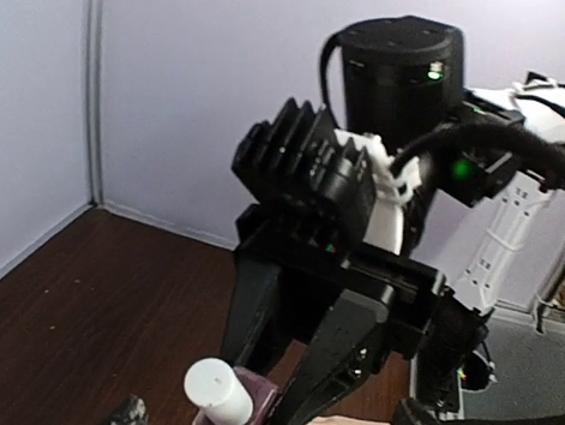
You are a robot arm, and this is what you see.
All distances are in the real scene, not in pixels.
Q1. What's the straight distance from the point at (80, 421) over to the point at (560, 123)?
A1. 64.6 centimeters

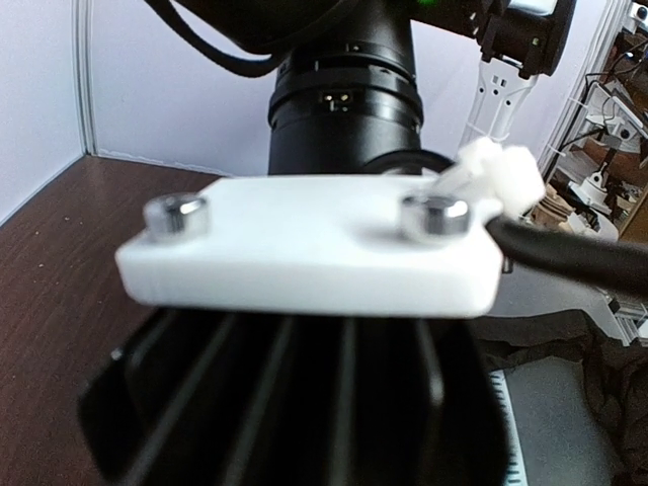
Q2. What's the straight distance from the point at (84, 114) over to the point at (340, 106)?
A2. 78.8 centimeters

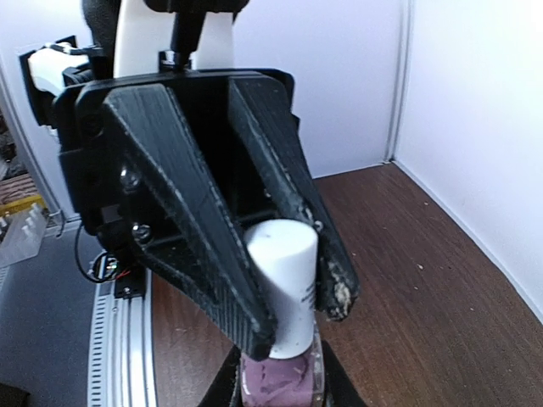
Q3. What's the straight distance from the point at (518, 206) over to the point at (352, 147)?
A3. 49.0 centimeters

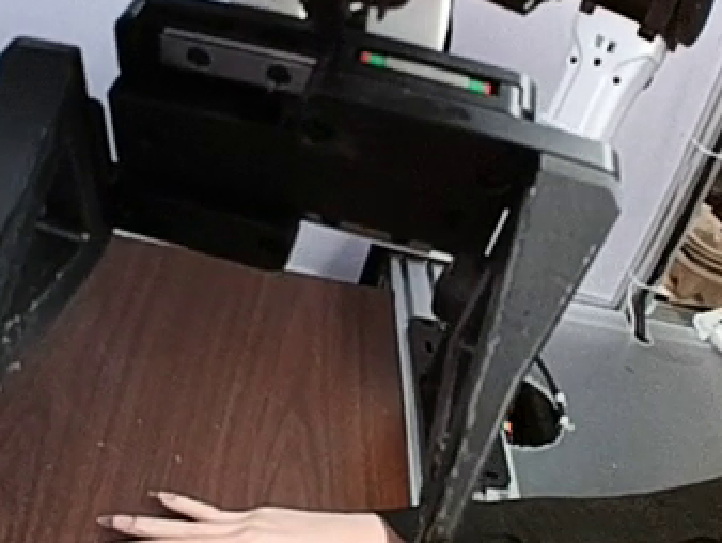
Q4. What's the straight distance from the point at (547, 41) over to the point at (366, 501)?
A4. 44.1 centimeters

